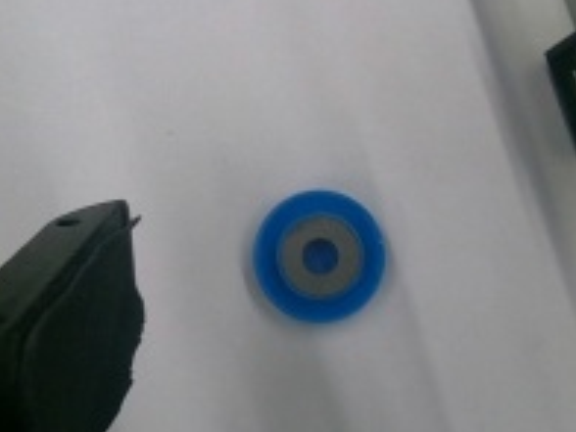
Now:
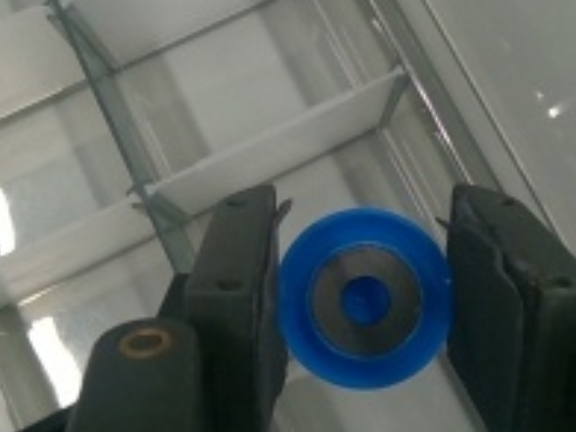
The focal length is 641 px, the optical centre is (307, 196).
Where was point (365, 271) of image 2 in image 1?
moved
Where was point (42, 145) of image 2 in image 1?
out of view
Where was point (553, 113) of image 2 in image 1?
out of view
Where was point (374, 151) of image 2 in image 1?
out of view
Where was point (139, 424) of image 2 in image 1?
on the gripper
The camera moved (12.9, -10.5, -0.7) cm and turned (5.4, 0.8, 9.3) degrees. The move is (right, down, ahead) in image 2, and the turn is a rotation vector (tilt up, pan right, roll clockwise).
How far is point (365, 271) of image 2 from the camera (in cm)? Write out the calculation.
Match in image 1: it moved, so can't triangulate
Estimated depth ≈ 9.0 cm
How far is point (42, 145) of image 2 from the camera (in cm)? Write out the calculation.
Match in image 1: out of view, so can't triangulate
Estimated depth ≈ 18.0 cm
